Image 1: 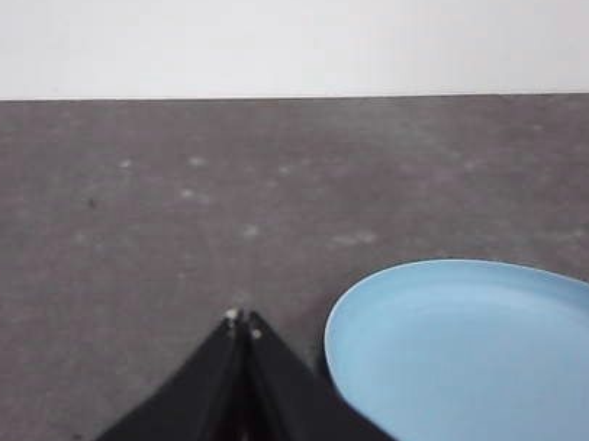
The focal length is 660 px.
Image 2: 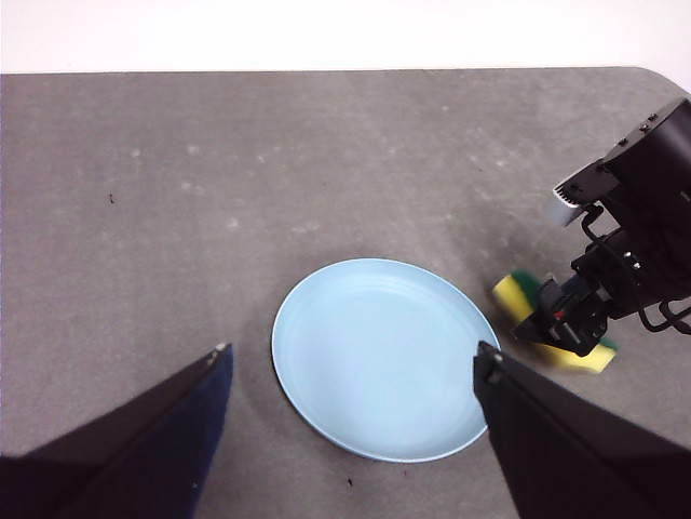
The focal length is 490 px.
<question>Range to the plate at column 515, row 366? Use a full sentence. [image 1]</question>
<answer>Relative to the camera, the plate at column 515, row 366 sits at a depth of 0.371 m.</answer>
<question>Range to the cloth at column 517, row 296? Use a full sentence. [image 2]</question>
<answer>The image puts the cloth at column 517, row 296 at a depth of 0.469 m.</answer>
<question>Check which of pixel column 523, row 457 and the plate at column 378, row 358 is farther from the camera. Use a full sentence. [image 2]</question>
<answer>Out of pixel column 523, row 457 and the plate at column 378, row 358, the one further from the camera is the plate at column 378, row 358.</answer>
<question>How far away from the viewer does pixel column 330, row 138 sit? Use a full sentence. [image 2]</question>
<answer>Pixel column 330, row 138 is at a depth of 0.672 m.</answer>
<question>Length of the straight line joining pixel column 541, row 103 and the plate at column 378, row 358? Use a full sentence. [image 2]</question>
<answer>Measured in 3D, the distance from pixel column 541, row 103 to the plate at column 378, row 358 is 0.623 m.</answer>
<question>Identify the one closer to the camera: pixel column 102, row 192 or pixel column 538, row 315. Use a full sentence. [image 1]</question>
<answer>Checking pixel column 102, row 192 against pixel column 538, row 315, the one with less depth is pixel column 538, row 315.</answer>
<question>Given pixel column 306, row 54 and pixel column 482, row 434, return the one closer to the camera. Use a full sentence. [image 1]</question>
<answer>From the camera's viewpoint, the closer of pixel column 306, row 54 and pixel column 482, row 434 is pixel column 482, row 434.</answer>
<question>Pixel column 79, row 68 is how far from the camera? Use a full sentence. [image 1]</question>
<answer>From the lens, pixel column 79, row 68 is about 0.731 m away.</answer>
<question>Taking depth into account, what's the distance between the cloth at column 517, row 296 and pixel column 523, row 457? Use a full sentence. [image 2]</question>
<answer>The distance of the cloth at column 517, row 296 from pixel column 523, row 457 is about 0.383 m.</answer>
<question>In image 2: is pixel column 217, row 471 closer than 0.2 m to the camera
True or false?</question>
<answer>false</answer>
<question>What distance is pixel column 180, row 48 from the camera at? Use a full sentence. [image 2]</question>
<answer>The image puts pixel column 180, row 48 at a depth of 0.706 m.</answer>
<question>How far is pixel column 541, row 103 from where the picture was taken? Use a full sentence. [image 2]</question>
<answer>Pixel column 541, row 103 has a depth from the camera of 0.847 m.</answer>
